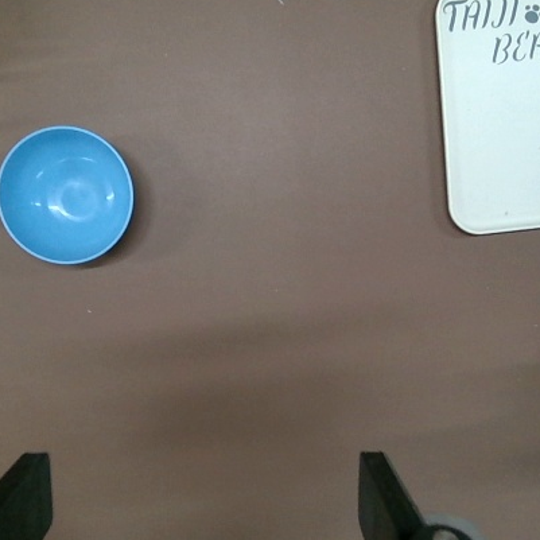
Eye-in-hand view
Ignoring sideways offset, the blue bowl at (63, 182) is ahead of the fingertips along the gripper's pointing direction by 39.4 cm.
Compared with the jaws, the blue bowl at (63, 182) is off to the left.
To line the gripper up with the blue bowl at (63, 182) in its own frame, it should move 17.5 cm to the left and 11.6 cm up.
